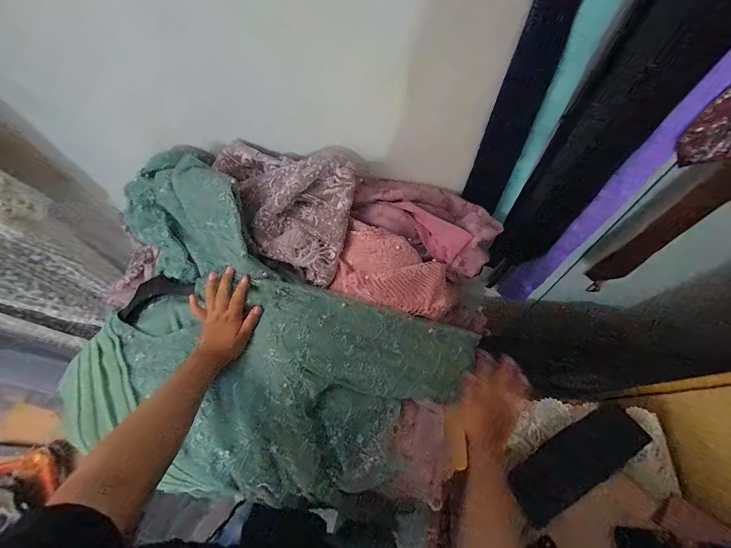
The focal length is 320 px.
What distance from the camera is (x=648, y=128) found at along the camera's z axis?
376mm

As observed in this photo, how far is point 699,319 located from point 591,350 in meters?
0.222

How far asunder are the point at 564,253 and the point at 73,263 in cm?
96.5

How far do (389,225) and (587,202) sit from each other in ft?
1.006

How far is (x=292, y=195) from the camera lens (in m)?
0.454

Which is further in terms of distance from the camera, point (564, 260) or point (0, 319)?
point (0, 319)

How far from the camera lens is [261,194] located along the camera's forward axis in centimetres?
47.5

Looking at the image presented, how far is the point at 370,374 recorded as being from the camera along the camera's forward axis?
0.499m

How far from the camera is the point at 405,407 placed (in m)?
0.511

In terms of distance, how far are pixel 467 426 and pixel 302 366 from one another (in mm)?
293

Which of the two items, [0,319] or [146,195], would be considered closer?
[146,195]

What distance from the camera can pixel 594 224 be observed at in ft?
1.728

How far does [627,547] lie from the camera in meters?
0.494

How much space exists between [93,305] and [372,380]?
670 mm

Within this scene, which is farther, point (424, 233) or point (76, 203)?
point (76, 203)

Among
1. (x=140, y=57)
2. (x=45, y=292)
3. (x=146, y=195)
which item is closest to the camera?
(x=140, y=57)

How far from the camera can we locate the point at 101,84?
42.5 cm

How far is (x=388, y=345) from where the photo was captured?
507 mm

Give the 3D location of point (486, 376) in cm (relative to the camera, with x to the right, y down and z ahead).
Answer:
(21.1, 18.0, 55.5)

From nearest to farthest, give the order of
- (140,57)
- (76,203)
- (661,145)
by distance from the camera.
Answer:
(661,145) < (140,57) < (76,203)

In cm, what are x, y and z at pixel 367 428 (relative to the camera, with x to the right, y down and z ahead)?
(0.3, 23.7, 48.8)

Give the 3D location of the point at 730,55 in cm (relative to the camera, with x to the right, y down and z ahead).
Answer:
(34.3, -20.6, 30.0)

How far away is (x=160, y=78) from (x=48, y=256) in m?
0.396
